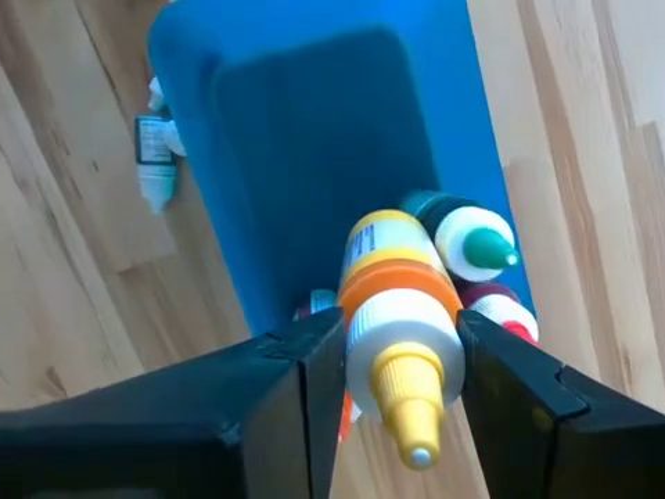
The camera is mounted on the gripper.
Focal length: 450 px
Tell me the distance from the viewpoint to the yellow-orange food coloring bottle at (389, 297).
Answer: about 98 millimetres
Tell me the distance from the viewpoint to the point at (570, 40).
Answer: about 236 millimetres
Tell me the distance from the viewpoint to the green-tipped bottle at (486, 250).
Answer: about 143 millimetres
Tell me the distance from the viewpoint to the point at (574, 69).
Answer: about 239 millimetres
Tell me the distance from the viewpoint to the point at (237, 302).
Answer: about 251 millimetres
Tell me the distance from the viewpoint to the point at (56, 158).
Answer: about 231 millimetres
